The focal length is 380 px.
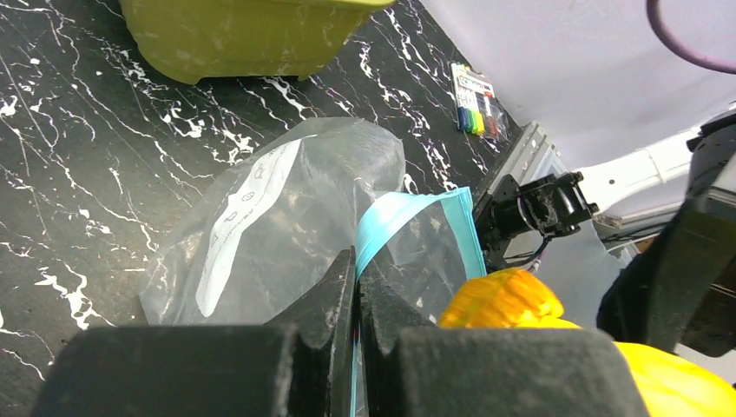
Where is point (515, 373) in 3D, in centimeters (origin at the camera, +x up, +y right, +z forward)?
(-1.4, 1.3, 3.2)

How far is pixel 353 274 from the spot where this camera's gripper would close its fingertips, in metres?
0.031

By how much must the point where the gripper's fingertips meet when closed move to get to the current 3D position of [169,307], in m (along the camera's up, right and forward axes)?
(-0.068, -0.171, 0.187)

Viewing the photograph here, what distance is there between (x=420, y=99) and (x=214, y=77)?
327 mm

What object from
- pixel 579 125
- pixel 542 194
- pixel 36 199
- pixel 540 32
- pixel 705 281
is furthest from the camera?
pixel 579 125

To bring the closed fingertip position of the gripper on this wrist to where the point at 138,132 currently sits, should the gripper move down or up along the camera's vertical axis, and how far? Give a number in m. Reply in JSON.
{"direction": "up", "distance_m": 0.099}

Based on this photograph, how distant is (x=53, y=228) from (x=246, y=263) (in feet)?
0.536

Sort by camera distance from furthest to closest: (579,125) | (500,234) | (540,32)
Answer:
(579,125)
(540,32)
(500,234)

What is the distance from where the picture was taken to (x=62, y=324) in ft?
0.979

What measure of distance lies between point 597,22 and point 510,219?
0.364m

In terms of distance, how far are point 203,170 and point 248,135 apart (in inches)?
2.80

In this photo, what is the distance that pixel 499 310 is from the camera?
0.529 feet

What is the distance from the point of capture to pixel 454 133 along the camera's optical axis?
2.102 feet

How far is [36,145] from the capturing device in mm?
325

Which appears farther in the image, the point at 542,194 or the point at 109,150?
the point at 542,194

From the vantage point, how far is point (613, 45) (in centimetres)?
62.2

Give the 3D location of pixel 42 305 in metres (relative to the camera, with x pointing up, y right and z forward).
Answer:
(-0.074, -0.254, 0.296)

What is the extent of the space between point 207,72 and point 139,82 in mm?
71

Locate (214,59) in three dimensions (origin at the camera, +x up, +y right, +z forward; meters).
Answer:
(0.154, -0.148, 0.376)

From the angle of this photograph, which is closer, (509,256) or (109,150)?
(109,150)

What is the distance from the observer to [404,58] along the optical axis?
2.068 feet

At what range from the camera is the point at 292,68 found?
0.447 metres

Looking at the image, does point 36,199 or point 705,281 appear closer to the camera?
point 705,281

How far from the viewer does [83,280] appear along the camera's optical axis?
1.031 ft

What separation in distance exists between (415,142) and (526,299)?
1.465ft

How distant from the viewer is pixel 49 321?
0.295 meters

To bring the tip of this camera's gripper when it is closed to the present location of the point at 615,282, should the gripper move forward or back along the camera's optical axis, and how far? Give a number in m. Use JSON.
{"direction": "forward", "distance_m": 0.057}
